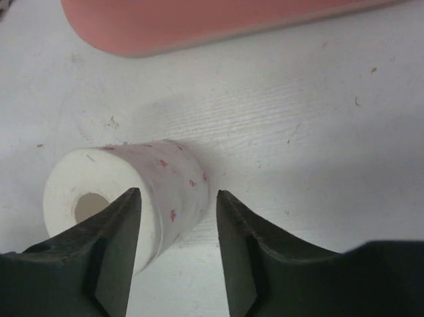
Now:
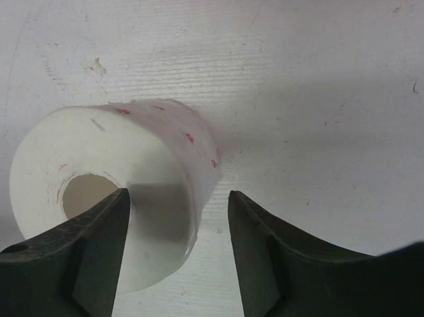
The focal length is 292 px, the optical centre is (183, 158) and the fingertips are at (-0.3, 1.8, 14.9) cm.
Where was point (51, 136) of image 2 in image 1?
[65, 170]
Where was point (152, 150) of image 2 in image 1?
[125, 170]
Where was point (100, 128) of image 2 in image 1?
[92, 160]
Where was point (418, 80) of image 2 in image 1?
[357, 96]
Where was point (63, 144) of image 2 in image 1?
[72, 174]
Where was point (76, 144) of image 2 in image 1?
[79, 173]
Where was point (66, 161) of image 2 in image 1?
[74, 186]
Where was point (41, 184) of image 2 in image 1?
[61, 204]
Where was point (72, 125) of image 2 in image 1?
[76, 161]
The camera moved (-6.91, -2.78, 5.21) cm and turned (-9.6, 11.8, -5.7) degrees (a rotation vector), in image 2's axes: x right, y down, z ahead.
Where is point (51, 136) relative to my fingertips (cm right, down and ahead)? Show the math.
Same point in image 1: (65, 170)
Lens distortion: small
With the camera's turn undone = (65, 170) rotated by (9.6, -11.8, 5.7) degrees = (-13, 103)
Parallax in x = -13 - 51 = -64 px
Pixels from centre = -13 - 183 = -196 px
Depth = (focal length * move right - pixels from centre * move ahead) / parallax = (292 * (-6.91) - (-196) * 5.21) / (-64) = (-2017.72 - (-1021.16)) / (-64) = -996.56 / (-64) = 15.6 cm
Right of the camera = (x - centre x) * depth / focal length = (51 - 183) * 15.6 / 292 = -7.1 cm
Down from the camera = (y - centre y) * depth / focal length = (136 - 158) * 15.6 / 292 = -1.2 cm
From the fingertips = (right, down, depth) - fingertips = (-7.1, -1.2, 15.6) - (-0.3, 1.8, 14.9) = (-6.8, -3.0, 0.7) cm
Between the fingers? no
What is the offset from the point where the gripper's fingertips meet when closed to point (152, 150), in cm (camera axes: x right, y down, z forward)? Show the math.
Same point in image 1: (125, 170)
Lens distortion: small
With the camera's turn undone = (125, 170) rotated by (9.6, -11.8, 5.7) degrees = (59, 110)
Parallax in x = 59 - 152 = -93 px
Pixels from centre = 59 - 183 = -124 px
Depth = (focal length * move right - pixels from centre * move ahead) / parallax = (292 * (-6.91) - (-124) * 5.21) / (-93) = (-2017.72 - (-646.04)) / (-93) = -1371.68 / (-93) = 14.7 cm
Right of the camera = (x - centre x) * depth / focal length = (152 - 183) * 14.7 / 292 = -1.6 cm
Down from the camera = (y - centre y) * depth / focal length = (150 - 158) * 14.7 / 292 = -0.4 cm
From the fingertips = (right, down, depth) - fingertips = (-1.6, -0.4, 14.7) - (-0.3, 1.8, 14.9) = (-1.3, -2.2, -0.2) cm
Between the fingers? no
